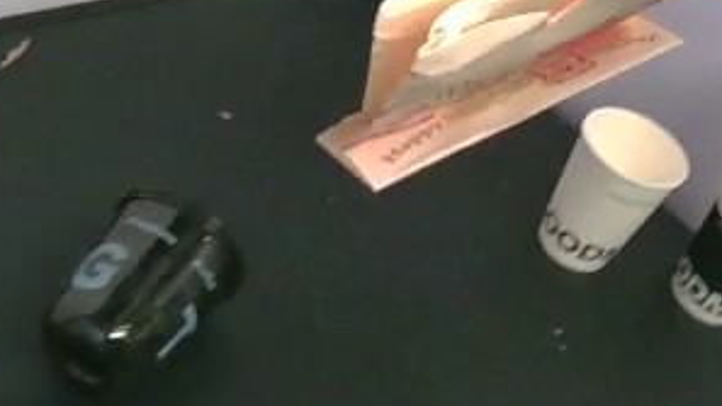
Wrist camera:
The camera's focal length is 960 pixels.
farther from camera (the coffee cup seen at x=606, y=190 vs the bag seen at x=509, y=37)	the coffee cup
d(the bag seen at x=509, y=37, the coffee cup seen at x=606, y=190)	0.359 meters
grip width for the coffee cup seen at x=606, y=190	0.074 meters
